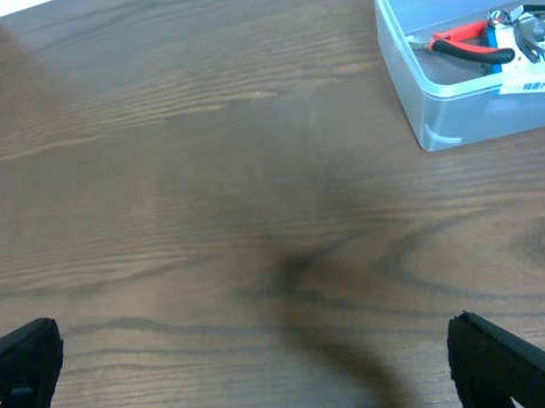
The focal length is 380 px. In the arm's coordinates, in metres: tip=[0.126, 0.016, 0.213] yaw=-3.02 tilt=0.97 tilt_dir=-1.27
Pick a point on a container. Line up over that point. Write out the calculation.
Container: pixel (468, 106)
Where the gripper would land: (335, 377)
Error right in the picture ~ 0.120 m
Error up in the picture ~ 0.181 m
Picture right, in the arm's axes = (cos(yaw), sin(yaw)) = (cos(-3.02), sin(-3.02)) = (-0.993, -0.121)
Picture up, in the arm's axes = (-sin(yaw), cos(yaw)) = (0.121, -0.993)
Move = error right * picture right + error up * picture up = 0.120 * (-0.993, -0.121) + 0.181 * (0.121, -0.993) = (-0.097, -0.194) m
Target = tip + move = (0.126, 0.016) + (-0.097, -0.194) = (0.029, -0.178) m
Distance to move = sqrt((-0.097)**2 + (-0.194)**2) = 0.217 m
Lined up before moving (within 0.02 m)? 0.217 >= 0.02, so no
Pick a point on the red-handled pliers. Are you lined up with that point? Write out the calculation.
Red-handled pliers: pixel (445, 43)
Where the gripper would land: (335, 377)
Error right in the picture ~ 0.134 m
Error up in the picture ~ 0.300 m
Picture right, in the arm's axes = (cos(yaw), sin(yaw)) = (cos(-3.02), sin(-3.02)) = (-0.993, -0.121)
Picture up, in the arm's axes = (-sin(yaw), cos(yaw)) = (0.121, -0.993)
Move = error right * picture right + error up * picture up = 0.134 * (-0.993, -0.121) + 0.300 * (0.121, -0.993) = (-0.097, -0.314) m
Target = tip + move = (0.126, 0.016) + (-0.097, -0.314) = (0.029, -0.298) m
Distance to move = sqrt((-0.097)**2 + (-0.314)**2) = 0.329 m
Lined up (within 0.02 m)? 0.329 >= 0.02, so no
